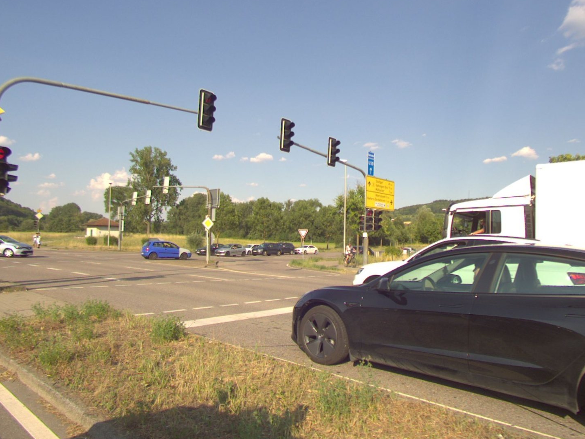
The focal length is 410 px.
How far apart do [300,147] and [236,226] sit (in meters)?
44.5

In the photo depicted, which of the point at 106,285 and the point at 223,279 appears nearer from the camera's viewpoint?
the point at 106,285

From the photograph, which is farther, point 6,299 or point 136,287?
point 136,287

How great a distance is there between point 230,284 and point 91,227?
244 ft

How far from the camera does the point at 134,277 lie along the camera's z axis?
16.4 meters

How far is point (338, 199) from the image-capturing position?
49.1 meters

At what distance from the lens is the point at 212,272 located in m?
21.3

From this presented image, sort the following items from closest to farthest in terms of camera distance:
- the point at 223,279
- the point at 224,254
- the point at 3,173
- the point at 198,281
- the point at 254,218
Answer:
1. the point at 3,173
2. the point at 198,281
3. the point at 223,279
4. the point at 224,254
5. the point at 254,218

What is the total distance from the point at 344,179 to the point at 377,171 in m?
9.25

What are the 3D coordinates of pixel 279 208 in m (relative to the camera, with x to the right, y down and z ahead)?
(-2.22, -1.83, 70.91)

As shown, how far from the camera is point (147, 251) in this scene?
31.1 metres

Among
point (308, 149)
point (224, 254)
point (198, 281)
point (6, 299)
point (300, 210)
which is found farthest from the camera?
point (300, 210)

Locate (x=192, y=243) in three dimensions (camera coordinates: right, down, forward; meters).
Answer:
(-14.19, 3.23, 57.96)

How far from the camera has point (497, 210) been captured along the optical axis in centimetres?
1005

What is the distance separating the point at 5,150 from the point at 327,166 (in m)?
12.6

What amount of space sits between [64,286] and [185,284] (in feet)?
12.0

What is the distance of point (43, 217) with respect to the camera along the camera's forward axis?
48.3 m

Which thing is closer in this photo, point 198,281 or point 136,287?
point 136,287

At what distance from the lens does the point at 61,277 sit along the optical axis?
1514cm

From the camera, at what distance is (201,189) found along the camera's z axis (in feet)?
102

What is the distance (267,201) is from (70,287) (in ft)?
192

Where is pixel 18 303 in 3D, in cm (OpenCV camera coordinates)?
(-575, 172, 860)

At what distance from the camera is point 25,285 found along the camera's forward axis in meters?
12.1
